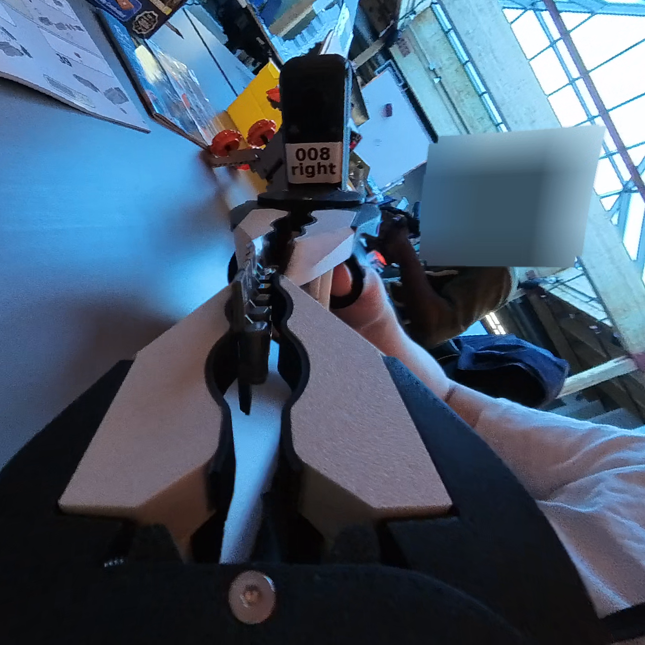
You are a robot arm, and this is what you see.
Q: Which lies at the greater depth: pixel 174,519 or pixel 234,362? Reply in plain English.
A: For pixel 174,519 versus pixel 234,362, the deeper object is pixel 234,362.
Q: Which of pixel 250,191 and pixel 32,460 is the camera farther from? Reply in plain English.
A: Ranking pixel 250,191 and pixel 32,460 by depth, the farther comes out as pixel 250,191.
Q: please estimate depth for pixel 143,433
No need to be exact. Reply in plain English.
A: The distance between the lens and pixel 143,433 is 7 cm.
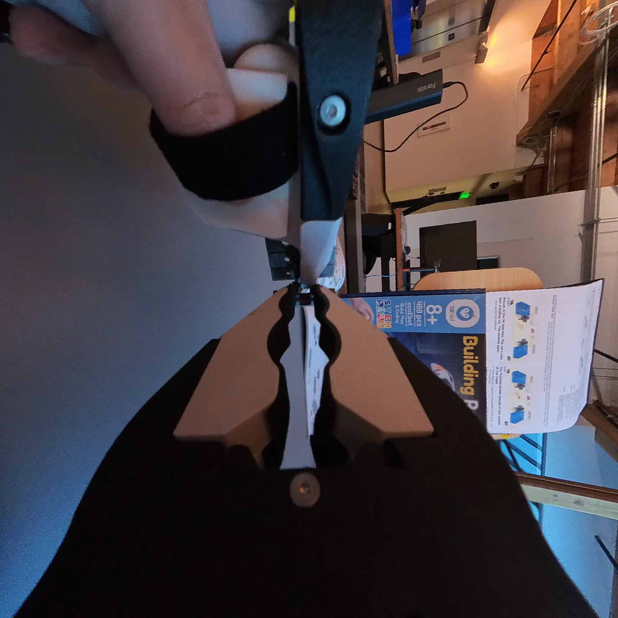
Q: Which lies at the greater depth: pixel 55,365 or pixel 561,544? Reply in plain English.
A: For pixel 55,365 versus pixel 561,544, the deeper object is pixel 561,544.
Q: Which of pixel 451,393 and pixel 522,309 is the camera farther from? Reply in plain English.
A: Ranking pixel 451,393 and pixel 522,309 by depth, the farther comes out as pixel 522,309.
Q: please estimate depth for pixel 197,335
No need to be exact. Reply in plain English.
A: The distance between the lens and pixel 197,335 is 17 cm.
